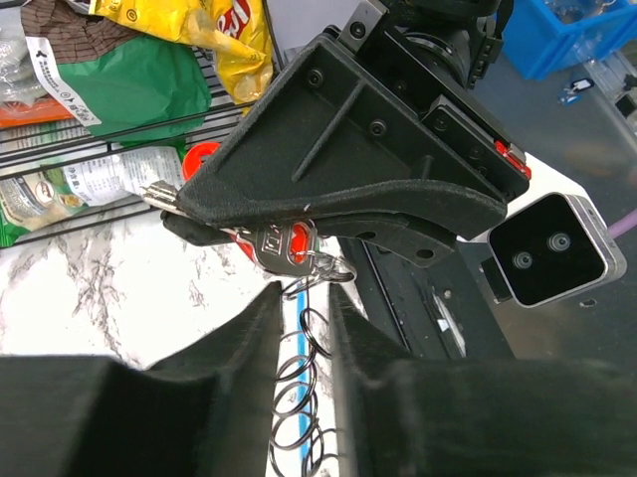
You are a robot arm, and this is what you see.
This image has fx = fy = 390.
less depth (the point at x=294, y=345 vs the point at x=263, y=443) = The point at x=263, y=443
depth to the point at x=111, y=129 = 41.1 cm
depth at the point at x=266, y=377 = 9.4 cm
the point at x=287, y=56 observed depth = 67.2 cm
